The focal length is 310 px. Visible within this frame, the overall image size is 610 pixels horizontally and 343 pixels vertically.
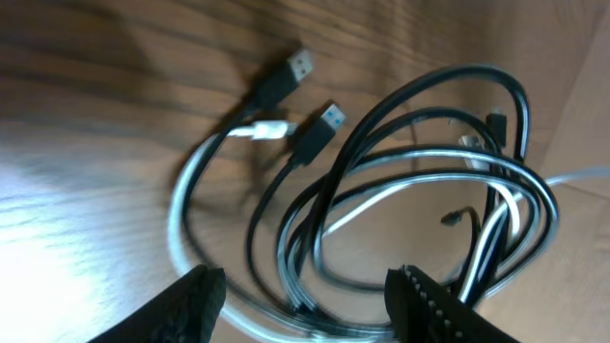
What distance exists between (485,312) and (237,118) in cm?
90.1

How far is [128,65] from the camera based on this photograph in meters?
0.113

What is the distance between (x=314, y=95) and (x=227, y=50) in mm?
58

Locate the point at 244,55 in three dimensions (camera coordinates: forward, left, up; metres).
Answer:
(0.141, 0.027, 0.052)

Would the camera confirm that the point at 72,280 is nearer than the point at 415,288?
No

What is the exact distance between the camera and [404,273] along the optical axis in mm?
87

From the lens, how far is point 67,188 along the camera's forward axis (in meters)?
0.113

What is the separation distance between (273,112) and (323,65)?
0.040 metres

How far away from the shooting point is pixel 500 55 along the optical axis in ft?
1.094

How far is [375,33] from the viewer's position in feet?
0.632

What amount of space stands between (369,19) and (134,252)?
0.576 feet

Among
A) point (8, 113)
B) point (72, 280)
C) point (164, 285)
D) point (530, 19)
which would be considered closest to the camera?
point (8, 113)

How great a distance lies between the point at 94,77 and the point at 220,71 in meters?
0.047

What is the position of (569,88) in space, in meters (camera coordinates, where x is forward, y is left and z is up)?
(0.622, -0.534, 0.167)

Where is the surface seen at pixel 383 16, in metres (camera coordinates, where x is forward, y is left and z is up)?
(0.192, -0.048, 0.095)

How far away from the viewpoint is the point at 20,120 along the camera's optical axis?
0.323 ft

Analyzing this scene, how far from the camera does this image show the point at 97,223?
0.407ft

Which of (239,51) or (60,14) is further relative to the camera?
(239,51)

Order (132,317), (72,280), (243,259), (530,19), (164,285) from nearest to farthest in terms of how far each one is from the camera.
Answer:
(132,317), (72,280), (164,285), (243,259), (530,19)

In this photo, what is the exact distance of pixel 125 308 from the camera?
145 mm

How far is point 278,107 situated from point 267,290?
111mm

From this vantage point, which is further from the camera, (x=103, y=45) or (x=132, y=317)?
(x=103, y=45)

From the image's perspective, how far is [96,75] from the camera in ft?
0.352
